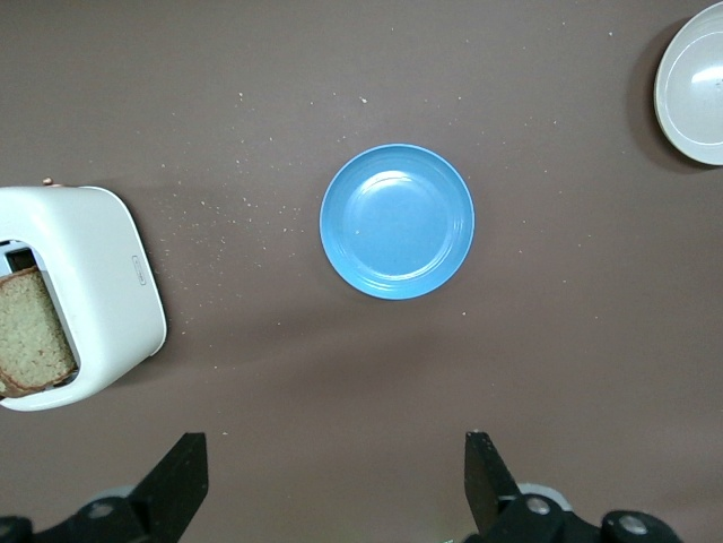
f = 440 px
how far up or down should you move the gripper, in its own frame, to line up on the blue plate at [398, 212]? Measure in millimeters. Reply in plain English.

In the gripper's own frame, the vertical correction needed to align with the blue plate at [398, 212] is 110 mm up.

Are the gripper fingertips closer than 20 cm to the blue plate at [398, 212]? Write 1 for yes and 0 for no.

0

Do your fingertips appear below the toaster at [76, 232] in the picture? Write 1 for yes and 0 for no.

1.

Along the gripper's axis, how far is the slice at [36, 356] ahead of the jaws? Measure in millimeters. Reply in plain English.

Counting only the direction the gripper points, the slice at [36, 356] is ahead of the jaw tips by 238 mm.

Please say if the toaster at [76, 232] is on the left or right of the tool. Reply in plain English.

The lateral correction needed for the toaster at [76, 232] is to the left.

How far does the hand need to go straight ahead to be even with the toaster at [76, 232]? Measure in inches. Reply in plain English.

In the gripper's forward direction, the gap from the tips to the toaster at [76, 232] measures 11.0 in.

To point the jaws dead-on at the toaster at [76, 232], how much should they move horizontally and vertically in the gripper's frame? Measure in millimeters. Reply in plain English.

The sideways and vertical offset from the gripper's axis to the toaster at [76, 232] is 281 mm to the left and 82 mm up.

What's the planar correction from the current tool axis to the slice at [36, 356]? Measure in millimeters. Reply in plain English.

In gripper coordinates, pointing the fingers straight at the slice at [36, 356] calls for a shift of 297 mm to the left and 34 mm down.

